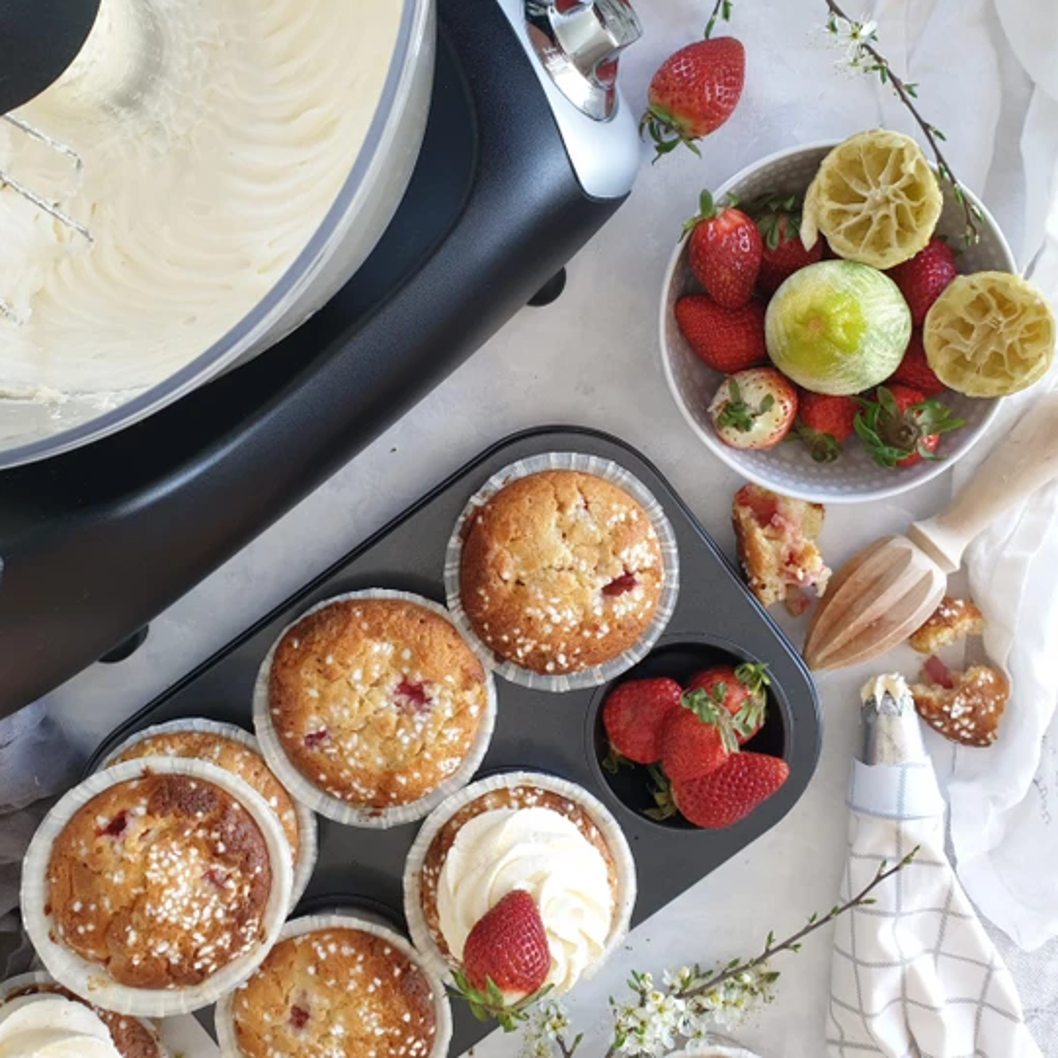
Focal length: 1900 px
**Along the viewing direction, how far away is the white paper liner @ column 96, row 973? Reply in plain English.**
Along the camera's viewing axis, the white paper liner @ column 96, row 973 is 23.5in out.

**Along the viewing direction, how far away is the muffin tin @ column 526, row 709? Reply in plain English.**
Along the camera's viewing axis, the muffin tin @ column 526, row 709 is 24.7in out.

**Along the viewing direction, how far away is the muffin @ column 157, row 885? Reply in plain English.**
Along the camera's viewing axis, the muffin @ column 157, row 885 is 23.2in out.

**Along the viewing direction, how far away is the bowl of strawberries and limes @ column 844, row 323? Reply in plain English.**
Along the camera's viewing axis, the bowl of strawberries and limes @ column 844, row 323 is 22.3in out.

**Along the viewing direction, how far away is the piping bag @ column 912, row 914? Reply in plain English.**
Along the camera's viewing axis, the piping bag @ column 912, row 914 is 25.3in out.

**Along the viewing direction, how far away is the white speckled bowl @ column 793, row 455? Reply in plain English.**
Along the camera's viewing axis, the white speckled bowl @ column 793, row 455 is 24.1in out.

